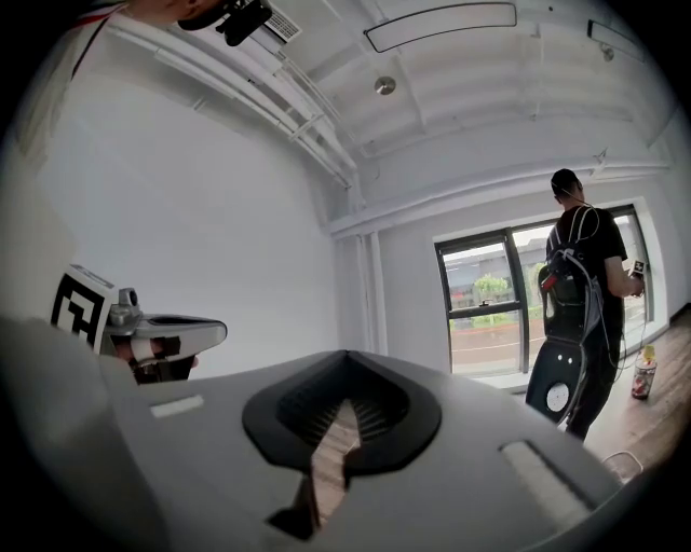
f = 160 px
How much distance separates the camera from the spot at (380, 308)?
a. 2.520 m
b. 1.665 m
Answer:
b.
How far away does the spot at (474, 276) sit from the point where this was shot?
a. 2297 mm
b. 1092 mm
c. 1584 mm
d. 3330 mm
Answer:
c.
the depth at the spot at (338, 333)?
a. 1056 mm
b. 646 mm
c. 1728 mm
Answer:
c.
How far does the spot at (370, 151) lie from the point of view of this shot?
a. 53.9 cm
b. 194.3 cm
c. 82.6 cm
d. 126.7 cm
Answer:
b.
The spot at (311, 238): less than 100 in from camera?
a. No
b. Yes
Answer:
b.
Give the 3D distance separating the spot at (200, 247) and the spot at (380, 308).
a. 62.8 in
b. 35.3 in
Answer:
a.
